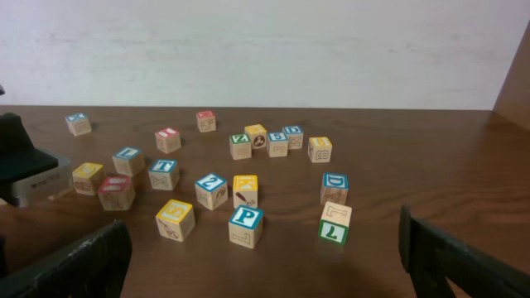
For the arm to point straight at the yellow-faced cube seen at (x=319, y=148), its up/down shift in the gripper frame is 11 centimetres down.
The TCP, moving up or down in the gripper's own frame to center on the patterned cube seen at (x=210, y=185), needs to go 11 centimetres down.
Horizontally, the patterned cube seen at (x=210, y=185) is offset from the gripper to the left.
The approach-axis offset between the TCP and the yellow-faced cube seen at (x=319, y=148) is 32 centimetres.
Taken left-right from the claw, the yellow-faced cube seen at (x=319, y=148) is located 9 centimetres right.
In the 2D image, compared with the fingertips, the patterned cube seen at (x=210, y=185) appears higher.
